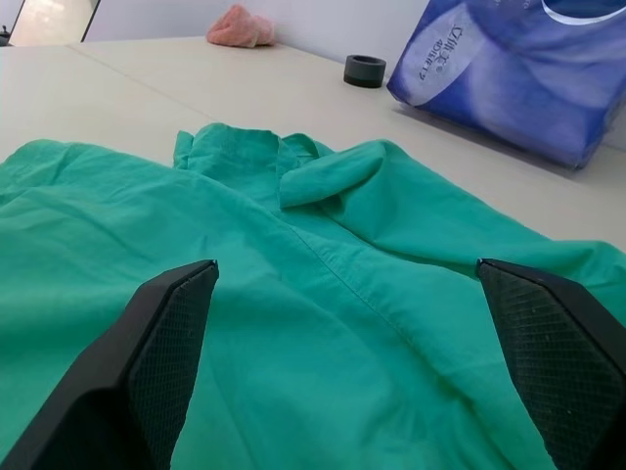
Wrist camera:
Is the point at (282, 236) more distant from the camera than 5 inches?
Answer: yep
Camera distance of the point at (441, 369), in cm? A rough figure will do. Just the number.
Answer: 16
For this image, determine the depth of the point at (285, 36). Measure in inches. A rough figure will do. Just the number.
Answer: 30
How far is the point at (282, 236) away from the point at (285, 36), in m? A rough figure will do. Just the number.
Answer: 0.67
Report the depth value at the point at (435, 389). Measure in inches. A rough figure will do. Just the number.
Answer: 7
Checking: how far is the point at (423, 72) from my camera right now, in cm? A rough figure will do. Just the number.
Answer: 47
